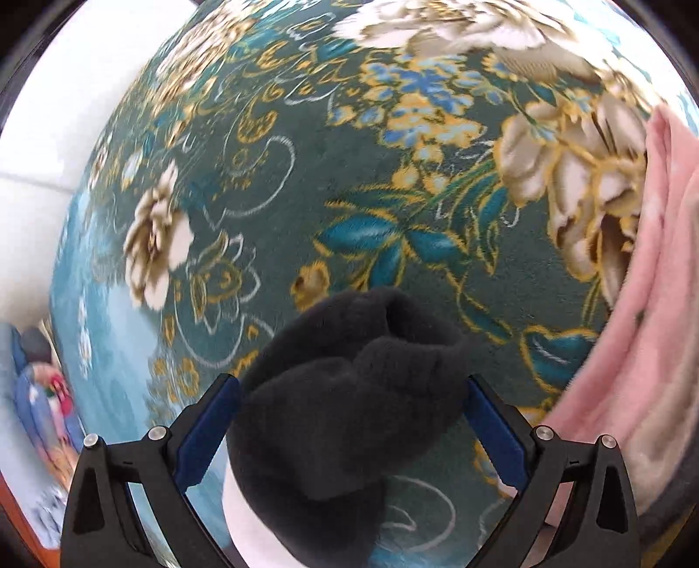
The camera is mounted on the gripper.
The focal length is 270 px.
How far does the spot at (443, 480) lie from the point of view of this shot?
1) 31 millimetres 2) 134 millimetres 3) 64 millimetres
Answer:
2
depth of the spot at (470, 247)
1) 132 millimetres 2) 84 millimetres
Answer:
1
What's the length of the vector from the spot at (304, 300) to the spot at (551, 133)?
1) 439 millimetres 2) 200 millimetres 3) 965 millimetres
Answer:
2
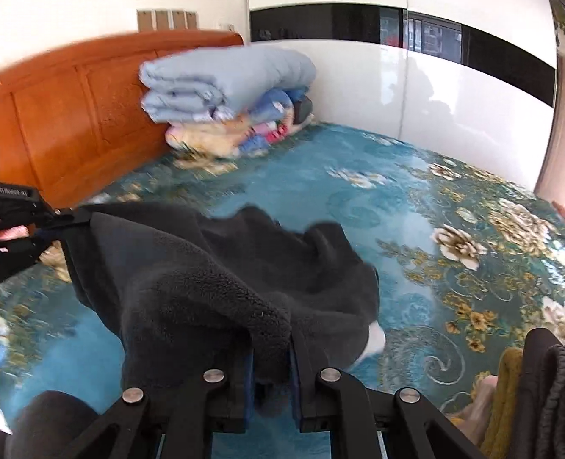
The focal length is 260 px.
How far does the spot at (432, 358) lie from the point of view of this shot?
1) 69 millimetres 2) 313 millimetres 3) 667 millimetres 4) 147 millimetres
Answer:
2
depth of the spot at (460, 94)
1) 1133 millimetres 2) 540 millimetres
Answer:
1
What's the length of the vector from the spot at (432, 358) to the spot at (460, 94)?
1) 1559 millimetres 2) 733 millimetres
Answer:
1
